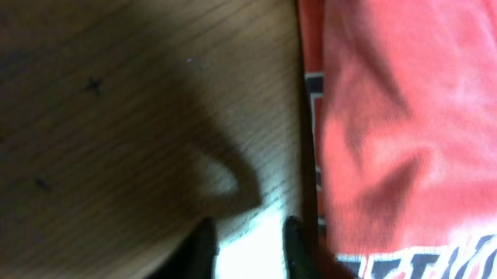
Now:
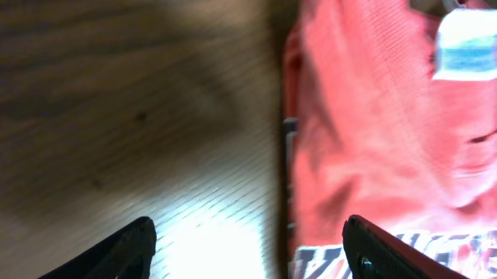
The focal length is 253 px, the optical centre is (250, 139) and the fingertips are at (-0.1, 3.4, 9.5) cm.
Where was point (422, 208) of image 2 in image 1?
out of view
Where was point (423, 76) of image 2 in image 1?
out of view
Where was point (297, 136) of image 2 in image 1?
[324, 97]
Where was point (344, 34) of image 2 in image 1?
out of view
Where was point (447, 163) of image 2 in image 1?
out of view
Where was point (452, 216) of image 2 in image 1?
out of view
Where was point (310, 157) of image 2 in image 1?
[346, 127]
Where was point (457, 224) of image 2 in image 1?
out of view
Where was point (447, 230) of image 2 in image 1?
out of view
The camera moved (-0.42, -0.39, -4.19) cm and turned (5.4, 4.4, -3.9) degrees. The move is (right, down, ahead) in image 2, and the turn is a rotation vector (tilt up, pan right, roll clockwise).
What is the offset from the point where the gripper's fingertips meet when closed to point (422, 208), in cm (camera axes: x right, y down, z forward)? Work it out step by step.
Match in image 1: out of view, so can't triangulate
Estimated depth ≈ 14.2 cm
Right of the camera = (x − centre x) × depth ÷ focal length = (422 − 250) × 14.2 ÷ 253 = 9.7 cm
Down from the camera = (y − centre y) × depth ÷ focal length = (208 − 139) × 14.2 ÷ 253 = 3.9 cm
Offset = (right, down, depth) − fingertips = (9.7, 3.9, 14.2) − (-0.1, 3.4, 9.5) = (9.8, 0.5, 4.7) cm
Between the fingers? no
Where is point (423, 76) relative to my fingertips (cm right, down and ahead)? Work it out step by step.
Match in image 1: out of view, so can't triangulate
Estimated depth ≈ 13.6 cm
Right of the camera ≈ 9.4 cm
Down from the camera ≈ -3.5 cm
Offset = (right, down, depth) − fingertips = (9.4, -3.5, 13.6) − (-0.1, 3.4, 9.5) = (9.5, -6.9, 4.1) cm
Between the fingers? no
